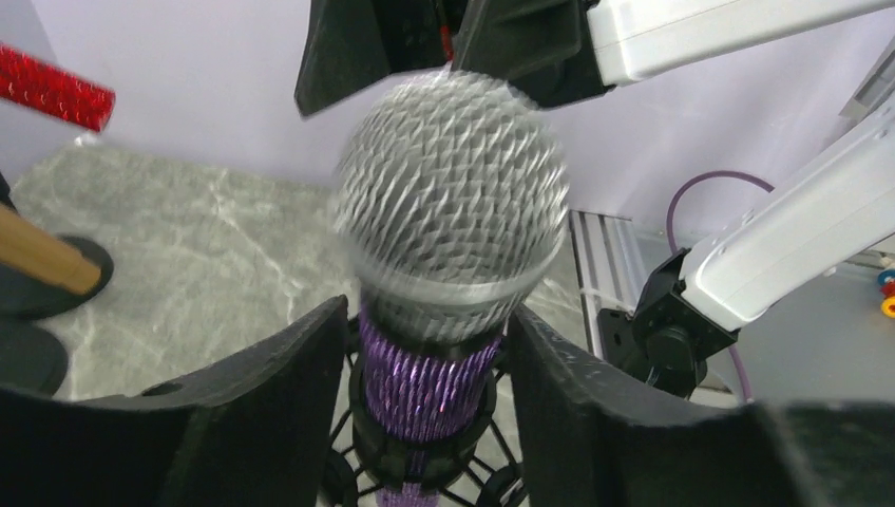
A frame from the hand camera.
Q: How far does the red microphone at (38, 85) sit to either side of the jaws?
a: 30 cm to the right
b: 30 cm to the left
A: b
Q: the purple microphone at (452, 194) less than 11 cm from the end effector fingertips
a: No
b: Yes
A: b
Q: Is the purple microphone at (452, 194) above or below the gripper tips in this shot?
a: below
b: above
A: b
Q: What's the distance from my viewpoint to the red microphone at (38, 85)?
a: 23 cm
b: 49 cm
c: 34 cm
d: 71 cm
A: c
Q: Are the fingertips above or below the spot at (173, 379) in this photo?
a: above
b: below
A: a
